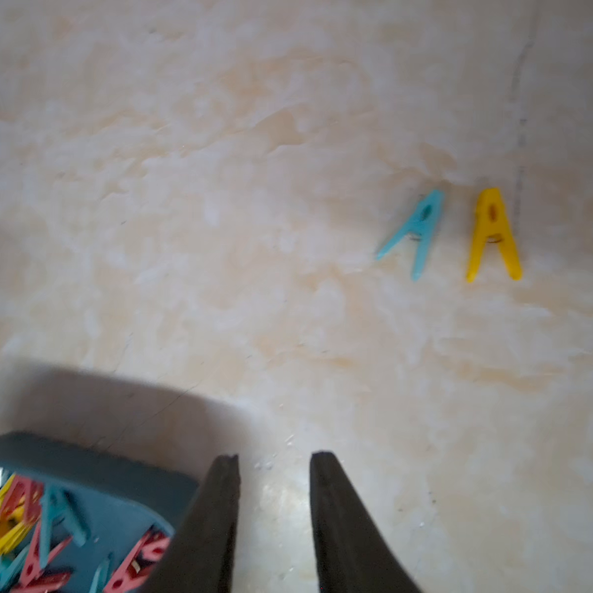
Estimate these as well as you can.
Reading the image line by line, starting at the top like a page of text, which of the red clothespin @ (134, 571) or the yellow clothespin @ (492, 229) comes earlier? the yellow clothespin
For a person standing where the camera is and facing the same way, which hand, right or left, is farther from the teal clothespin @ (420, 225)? left
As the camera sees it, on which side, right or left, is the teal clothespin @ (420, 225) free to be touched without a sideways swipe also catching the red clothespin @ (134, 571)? right
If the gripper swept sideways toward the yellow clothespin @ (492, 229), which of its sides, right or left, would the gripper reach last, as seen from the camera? right
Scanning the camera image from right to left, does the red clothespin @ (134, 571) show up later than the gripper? yes
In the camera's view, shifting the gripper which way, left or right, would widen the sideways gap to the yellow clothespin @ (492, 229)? left
